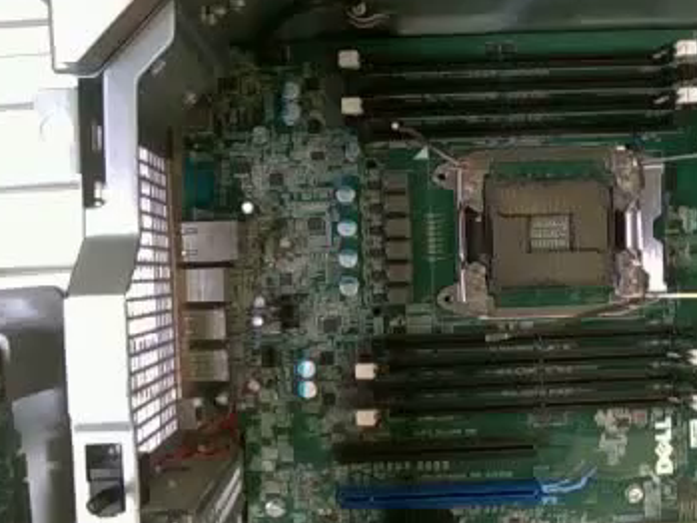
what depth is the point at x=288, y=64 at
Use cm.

35.9cm

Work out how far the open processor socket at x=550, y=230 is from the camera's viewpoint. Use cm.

35.5cm

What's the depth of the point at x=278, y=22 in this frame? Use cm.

32.4cm

